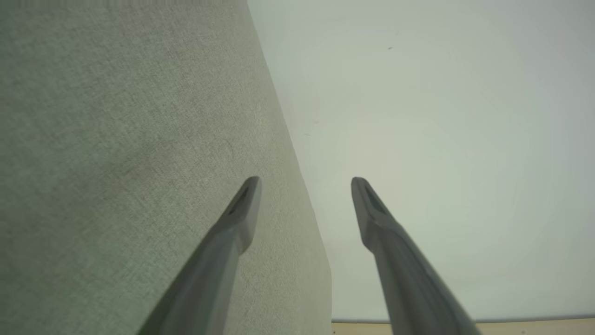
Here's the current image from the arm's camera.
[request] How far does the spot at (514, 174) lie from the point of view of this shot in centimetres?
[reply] 67.8
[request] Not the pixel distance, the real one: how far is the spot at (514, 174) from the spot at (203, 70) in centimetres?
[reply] 90.2
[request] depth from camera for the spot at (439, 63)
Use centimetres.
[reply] 52.9
